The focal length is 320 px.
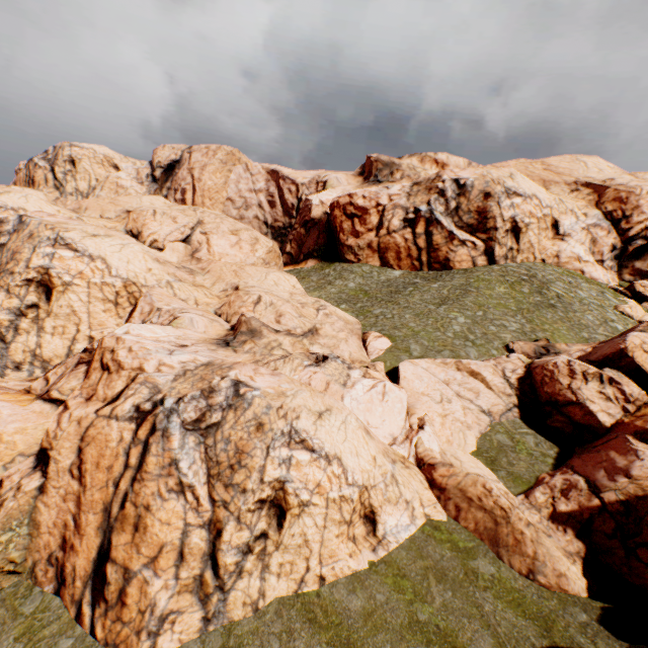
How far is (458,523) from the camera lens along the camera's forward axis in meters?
15.0

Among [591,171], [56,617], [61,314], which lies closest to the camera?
[56,617]

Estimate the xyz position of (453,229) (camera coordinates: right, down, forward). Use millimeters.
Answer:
(18266, -13395, 45844)

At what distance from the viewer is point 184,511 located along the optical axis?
11.8 m

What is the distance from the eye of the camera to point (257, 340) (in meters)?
23.6

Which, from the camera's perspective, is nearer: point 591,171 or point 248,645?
point 248,645

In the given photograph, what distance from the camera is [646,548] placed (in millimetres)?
12711

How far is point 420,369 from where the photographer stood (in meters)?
24.5

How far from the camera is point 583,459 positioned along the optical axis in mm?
17438

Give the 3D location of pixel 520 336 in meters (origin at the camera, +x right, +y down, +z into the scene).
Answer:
(18.94, 1.22, 31.16)

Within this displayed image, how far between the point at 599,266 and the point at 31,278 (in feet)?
232

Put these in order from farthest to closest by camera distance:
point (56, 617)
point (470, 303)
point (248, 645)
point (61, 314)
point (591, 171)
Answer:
point (591, 171) > point (470, 303) > point (61, 314) > point (56, 617) > point (248, 645)

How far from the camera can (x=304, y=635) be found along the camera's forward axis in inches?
437

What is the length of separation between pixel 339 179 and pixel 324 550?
223 ft

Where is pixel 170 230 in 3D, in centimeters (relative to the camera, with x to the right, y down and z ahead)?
(-2077, -1268, 4388)

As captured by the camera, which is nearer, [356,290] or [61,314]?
[61,314]

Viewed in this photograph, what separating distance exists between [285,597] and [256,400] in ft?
24.3

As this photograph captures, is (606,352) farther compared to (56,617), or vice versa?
(606,352)

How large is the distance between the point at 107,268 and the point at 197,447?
70.7 ft

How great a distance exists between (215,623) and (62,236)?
29.4 meters

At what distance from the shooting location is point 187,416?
1341 centimetres

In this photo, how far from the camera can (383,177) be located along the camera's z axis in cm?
6538

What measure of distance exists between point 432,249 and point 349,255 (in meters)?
12.6
